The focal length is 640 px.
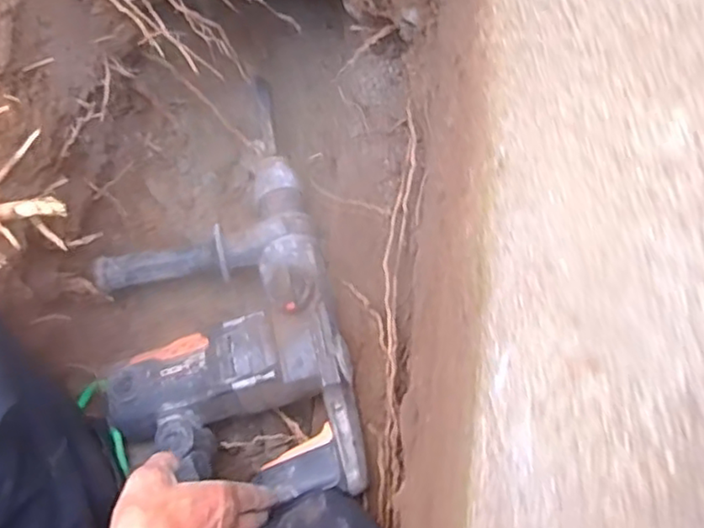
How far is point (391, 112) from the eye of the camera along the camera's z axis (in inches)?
27.34

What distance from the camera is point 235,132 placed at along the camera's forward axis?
77.9 cm

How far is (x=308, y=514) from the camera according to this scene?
0.500 m

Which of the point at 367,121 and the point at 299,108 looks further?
the point at 299,108

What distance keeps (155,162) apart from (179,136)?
4.4cm

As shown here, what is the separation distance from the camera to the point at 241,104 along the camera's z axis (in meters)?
0.821

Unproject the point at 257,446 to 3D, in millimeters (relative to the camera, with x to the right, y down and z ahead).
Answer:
(-105, 203, 714)

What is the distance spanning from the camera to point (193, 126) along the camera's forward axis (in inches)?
30.89

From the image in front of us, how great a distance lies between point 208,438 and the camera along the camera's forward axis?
0.620 meters

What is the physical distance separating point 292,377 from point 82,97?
1.132 feet

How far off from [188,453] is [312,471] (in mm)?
119

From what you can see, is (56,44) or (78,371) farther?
(78,371)

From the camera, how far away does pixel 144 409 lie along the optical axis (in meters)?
0.607

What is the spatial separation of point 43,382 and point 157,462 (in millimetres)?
197

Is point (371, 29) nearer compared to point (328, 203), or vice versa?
point (371, 29)

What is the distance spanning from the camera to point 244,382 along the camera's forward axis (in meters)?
0.591

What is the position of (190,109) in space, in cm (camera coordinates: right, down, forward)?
(-19.8, -18.9, 78.3)

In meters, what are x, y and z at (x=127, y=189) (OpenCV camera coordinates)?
(-0.272, -0.090, 0.774)

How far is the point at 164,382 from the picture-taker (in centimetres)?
60.9

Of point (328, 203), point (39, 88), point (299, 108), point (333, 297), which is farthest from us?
point (299, 108)

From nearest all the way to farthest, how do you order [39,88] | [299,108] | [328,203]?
[39,88] < [328,203] < [299,108]

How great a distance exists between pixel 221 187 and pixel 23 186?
0.257 metres

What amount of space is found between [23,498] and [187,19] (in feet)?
1.575
